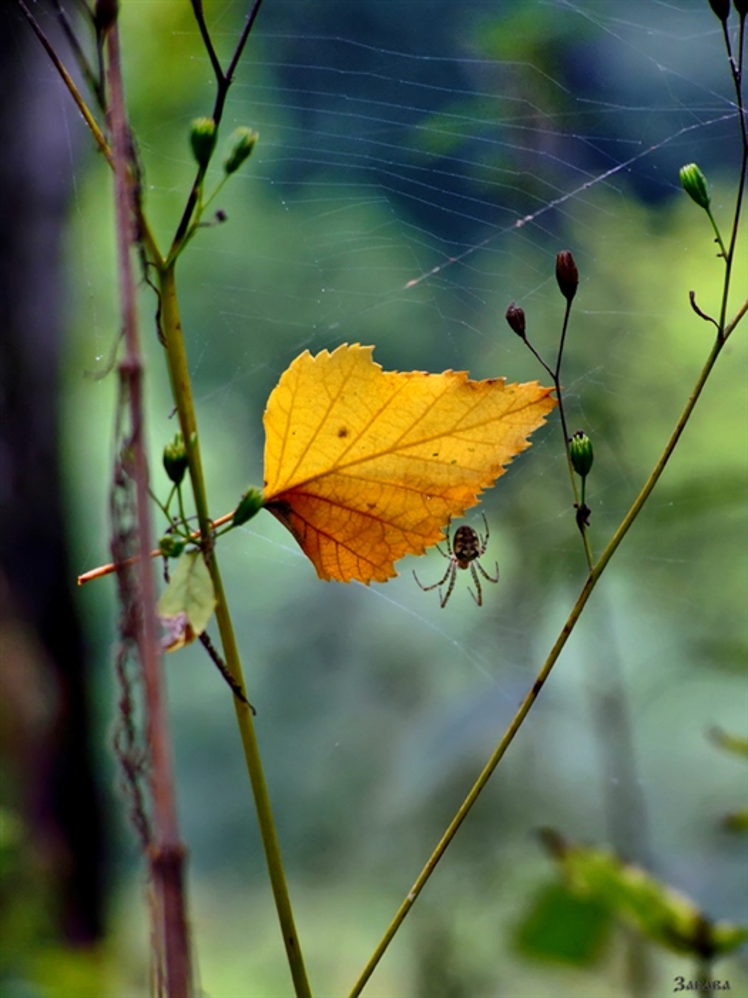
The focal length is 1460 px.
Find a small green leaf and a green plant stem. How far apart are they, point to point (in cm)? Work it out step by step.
Small green leaf: pixel (187, 602), depth ≈ 19.6 cm
Green plant stem: pixel (227, 623), depth ≈ 20.6 cm
Offset across the image ≈ 0.6 cm
Depth offset = 20.6 - 19.6 = 1.0 cm
Straight-line distance = √(offset across the image² + depth offset²) = √(0.6² + 1.0²) = 1.2 cm
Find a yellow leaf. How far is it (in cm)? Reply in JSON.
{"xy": [383, 455], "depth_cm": 23.0}
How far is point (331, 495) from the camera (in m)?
0.23
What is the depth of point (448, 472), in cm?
23.2
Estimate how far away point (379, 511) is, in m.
0.23
